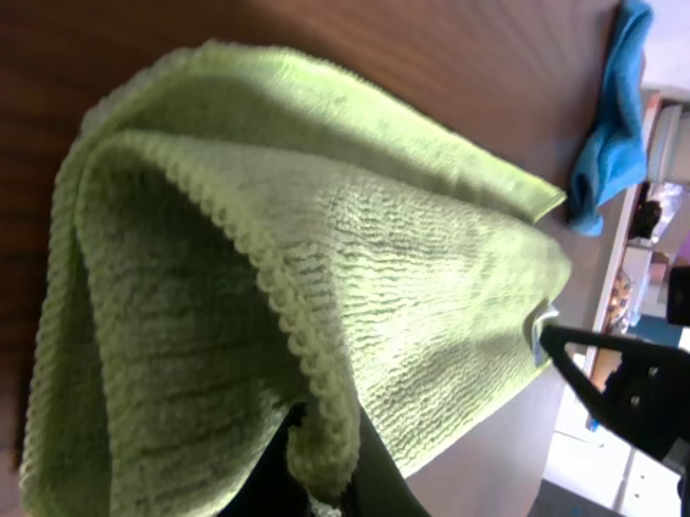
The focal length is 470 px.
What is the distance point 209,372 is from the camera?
0.10 meters

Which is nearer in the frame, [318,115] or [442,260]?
[318,115]

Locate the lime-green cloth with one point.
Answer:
(288, 259)

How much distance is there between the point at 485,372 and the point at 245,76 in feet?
0.60

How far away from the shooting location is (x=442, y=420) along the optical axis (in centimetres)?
18.4

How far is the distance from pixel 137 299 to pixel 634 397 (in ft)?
1.01

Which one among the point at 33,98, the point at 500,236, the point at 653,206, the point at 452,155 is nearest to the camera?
the point at 33,98

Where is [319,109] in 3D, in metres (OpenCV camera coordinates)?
(-0.007, -0.042, 0.131)

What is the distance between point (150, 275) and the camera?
87 millimetres

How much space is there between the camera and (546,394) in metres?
0.69

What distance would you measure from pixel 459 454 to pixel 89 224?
1.098 ft

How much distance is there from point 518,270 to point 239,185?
0.21m

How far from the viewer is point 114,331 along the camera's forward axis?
0.08 metres

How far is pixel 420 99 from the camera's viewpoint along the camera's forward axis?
7.14 inches

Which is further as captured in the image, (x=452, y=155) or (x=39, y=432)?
(x=452, y=155)

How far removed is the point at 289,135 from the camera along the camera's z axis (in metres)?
0.13

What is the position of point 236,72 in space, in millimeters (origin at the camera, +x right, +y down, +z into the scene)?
(-24, -41, 102)

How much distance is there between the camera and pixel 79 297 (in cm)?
8.6
